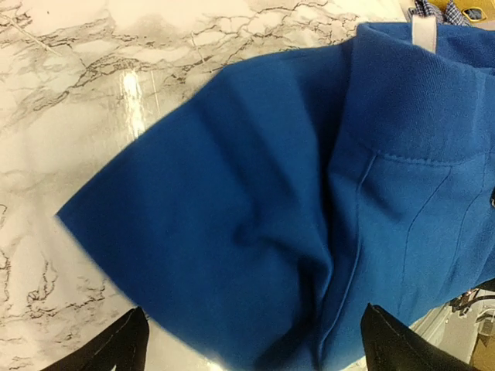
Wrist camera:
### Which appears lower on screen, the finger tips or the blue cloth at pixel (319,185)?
the finger tips

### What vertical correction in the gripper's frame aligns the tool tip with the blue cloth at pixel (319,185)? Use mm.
up 23

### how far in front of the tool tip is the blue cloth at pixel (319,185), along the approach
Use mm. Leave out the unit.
84

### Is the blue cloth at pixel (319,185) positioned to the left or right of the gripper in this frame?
right

